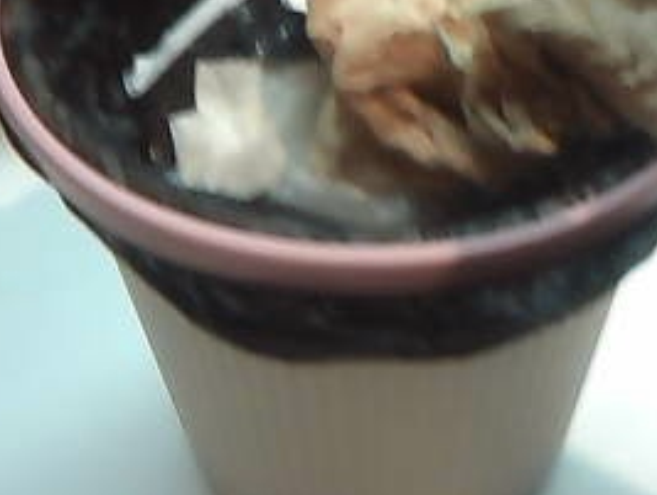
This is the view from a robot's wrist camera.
**Question:** Taking 0.15m as the threshold, is the spot at 537,237 beyond it from the camera? Return a boolean.
**Answer:** true

**Question:** The spot at 394,454 is it farther from camera than the spot at 532,277? Return a boolean.
**Answer:** true

**Question:** Distance of the spot at 111,432 relative to the spot at 537,237? (Unit: metres)
**Answer:** Somewhere around 0.324m.

**Question:** Quick sanity check: the spot at 618,400 more than 1.1m out from the camera? Return a boolean.
**Answer:** false

**Question:** distance from camera to the spot at 633,412? (Unit: metres)
**Answer:** It's roughly 0.561m from the lens.

**Question:** What's the camera's distance to the spot at 111,432? (Unit: metres)
**Answer:** The depth is 0.575m.

**Question:** Give me the direct distance from the spot at 633,412 to the spot at 532,277. (Unit: metres)
**Answer:** 0.277m

**Question:** Estimate the distance from the camera to the spot at 146,417. (Unit: metres)
**Answer:** 0.579m from the camera.

